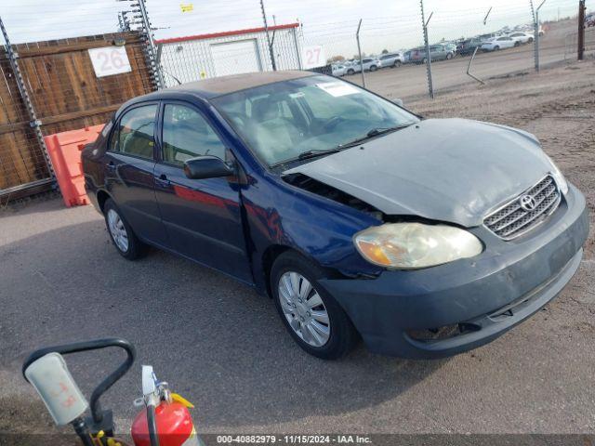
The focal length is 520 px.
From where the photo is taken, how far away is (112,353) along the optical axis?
3.90 metres

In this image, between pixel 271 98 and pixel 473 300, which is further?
pixel 271 98

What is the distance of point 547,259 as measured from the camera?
2.83 metres

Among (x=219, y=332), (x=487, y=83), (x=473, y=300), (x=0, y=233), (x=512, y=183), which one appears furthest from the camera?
(x=487, y=83)

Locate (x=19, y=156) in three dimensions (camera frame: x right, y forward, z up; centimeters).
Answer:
(-503, 947, 120)

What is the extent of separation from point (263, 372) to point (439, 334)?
44.3 inches

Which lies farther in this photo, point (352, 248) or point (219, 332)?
point (219, 332)

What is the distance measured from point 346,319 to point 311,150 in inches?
49.1

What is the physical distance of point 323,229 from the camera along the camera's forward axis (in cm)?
294

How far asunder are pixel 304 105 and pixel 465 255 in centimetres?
199

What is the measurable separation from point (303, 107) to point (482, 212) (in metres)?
1.81

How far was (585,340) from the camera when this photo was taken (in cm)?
307

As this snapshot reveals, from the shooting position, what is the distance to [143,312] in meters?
4.46

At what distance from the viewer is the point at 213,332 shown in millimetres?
3924

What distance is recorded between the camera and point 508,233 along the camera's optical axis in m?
2.84

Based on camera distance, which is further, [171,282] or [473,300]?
[171,282]

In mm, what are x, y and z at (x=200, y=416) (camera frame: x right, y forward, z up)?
(-561, 3018, -1119)

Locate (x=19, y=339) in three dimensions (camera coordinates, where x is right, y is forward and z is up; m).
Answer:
(-2.33, 4.37, -0.98)

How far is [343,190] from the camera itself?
9.68 ft

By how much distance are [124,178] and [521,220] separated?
359 centimetres

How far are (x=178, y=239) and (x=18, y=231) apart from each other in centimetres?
468

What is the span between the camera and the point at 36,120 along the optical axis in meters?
9.42

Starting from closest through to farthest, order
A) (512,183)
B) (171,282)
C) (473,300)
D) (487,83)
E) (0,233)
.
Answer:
1. (473,300)
2. (512,183)
3. (171,282)
4. (0,233)
5. (487,83)
